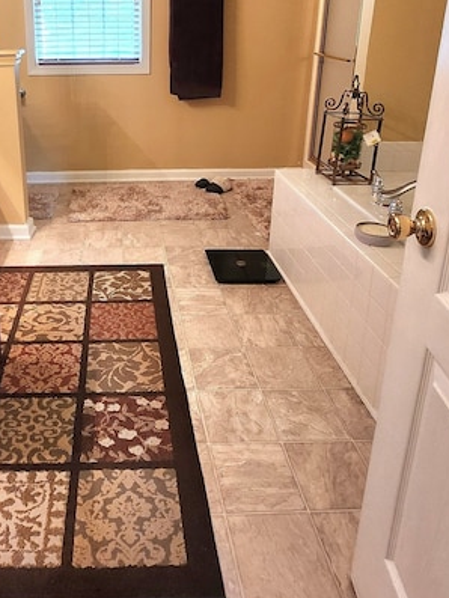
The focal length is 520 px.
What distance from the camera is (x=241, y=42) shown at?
11.2 ft

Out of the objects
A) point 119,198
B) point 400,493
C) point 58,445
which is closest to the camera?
point 400,493

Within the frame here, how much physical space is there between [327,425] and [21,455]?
94 centimetres

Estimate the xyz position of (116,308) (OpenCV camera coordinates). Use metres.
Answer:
(-0.48, 0.03, 2.32)

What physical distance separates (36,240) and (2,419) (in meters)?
1.36

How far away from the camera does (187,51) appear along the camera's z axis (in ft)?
10.7

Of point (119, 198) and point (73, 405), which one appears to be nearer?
point (73, 405)

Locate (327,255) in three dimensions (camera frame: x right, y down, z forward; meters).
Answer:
(0.38, -0.19, 2.13)

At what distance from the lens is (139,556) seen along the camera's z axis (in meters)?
1.43

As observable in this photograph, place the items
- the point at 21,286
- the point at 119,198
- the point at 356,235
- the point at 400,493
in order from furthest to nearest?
the point at 119,198, the point at 21,286, the point at 356,235, the point at 400,493

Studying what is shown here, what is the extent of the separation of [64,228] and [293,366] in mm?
1625

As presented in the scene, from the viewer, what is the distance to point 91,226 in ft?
9.98

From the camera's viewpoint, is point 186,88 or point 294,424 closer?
point 294,424

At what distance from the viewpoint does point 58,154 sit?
141 inches

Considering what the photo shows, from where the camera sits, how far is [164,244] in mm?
2896

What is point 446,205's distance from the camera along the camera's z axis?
0.85 metres

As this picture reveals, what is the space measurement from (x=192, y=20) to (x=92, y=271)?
6.14 feet

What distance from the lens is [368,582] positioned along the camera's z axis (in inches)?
51.7

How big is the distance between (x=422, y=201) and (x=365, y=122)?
66.2 inches

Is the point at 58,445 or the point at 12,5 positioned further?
the point at 12,5

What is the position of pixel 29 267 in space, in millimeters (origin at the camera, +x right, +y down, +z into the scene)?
(-993, -159, 2560)

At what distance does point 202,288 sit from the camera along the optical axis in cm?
250

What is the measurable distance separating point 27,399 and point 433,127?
1507mm
